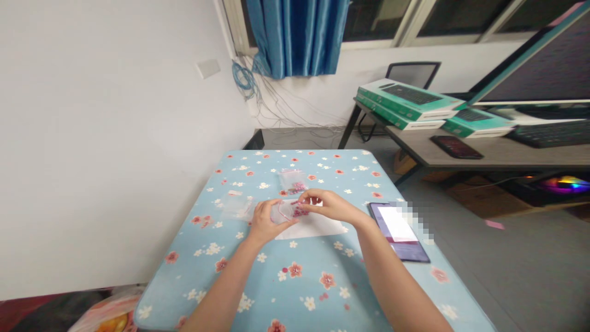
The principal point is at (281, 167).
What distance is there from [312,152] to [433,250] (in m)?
0.47

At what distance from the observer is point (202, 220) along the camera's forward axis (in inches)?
15.48

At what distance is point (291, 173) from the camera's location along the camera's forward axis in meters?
0.48

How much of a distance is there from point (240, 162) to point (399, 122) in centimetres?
69.1

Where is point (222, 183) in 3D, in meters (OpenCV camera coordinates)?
(-0.199, 0.073, 0.493)

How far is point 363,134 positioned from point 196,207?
2.17m

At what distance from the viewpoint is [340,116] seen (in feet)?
6.51

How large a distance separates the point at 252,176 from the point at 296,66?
1.54 m

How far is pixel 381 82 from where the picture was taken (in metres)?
0.81

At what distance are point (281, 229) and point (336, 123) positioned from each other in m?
2.18

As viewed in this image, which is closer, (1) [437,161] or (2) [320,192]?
(2) [320,192]

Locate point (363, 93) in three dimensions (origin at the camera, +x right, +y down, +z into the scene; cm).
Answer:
(46.8, -56.3, 84.3)

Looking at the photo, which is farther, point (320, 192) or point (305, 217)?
point (305, 217)

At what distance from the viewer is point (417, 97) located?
61.1 cm

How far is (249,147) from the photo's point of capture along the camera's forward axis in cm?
128.3

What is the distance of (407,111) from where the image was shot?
60.0 centimetres

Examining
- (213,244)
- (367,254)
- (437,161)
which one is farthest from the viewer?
(437,161)

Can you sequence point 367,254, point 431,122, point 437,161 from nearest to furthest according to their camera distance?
point 367,254 < point 437,161 < point 431,122

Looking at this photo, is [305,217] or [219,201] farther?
[219,201]

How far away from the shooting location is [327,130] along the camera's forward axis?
2.00m

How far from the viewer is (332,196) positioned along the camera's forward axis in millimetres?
287

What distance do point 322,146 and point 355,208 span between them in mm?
1491

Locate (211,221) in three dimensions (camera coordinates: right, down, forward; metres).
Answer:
(-0.185, 0.192, 0.391)
